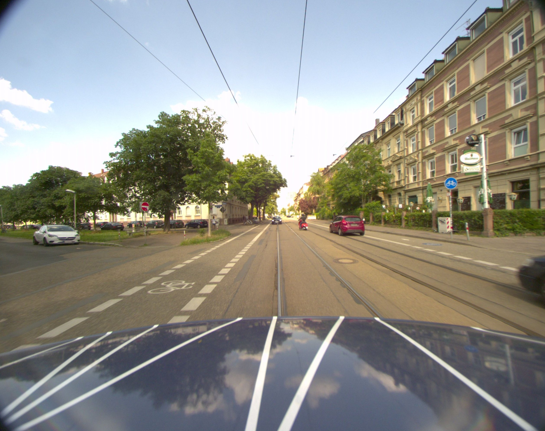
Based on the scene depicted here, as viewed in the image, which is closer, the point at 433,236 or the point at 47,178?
the point at 433,236

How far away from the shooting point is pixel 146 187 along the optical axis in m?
18.8

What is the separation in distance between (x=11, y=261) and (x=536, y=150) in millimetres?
30392

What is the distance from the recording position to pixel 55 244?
13.6m

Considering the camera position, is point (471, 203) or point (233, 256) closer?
point (233, 256)

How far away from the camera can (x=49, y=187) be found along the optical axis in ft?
88.5

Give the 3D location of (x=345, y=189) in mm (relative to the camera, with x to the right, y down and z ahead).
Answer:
(10306, -3621, 27513)

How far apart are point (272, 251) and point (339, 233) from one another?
906 centimetres

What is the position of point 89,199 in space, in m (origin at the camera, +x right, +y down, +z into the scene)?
(-20.64, -1.85, 22.82)

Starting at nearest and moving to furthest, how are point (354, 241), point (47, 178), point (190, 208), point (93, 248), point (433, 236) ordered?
1. point (354, 241)
2. point (433, 236)
3. point (93, 248)
4. point (47, 178)
5. point (190, 208)

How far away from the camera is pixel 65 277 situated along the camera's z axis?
6.42 metres

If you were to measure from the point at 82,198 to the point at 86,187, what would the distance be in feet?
4.37

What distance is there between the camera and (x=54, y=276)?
667 centimetres

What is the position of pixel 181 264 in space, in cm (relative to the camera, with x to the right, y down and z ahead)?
(-338, 182, 747)

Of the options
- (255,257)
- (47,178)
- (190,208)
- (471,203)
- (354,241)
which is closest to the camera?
(255,257)

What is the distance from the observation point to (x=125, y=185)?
20573mm

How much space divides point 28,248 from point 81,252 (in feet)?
20.8

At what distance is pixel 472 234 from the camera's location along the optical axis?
1106 centimetres

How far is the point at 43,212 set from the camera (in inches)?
975

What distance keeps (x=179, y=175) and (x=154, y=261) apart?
1476cm

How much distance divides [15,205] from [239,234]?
36.4 meters

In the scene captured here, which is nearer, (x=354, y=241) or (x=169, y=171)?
(x=354, y=241)

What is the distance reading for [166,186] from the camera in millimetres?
20247
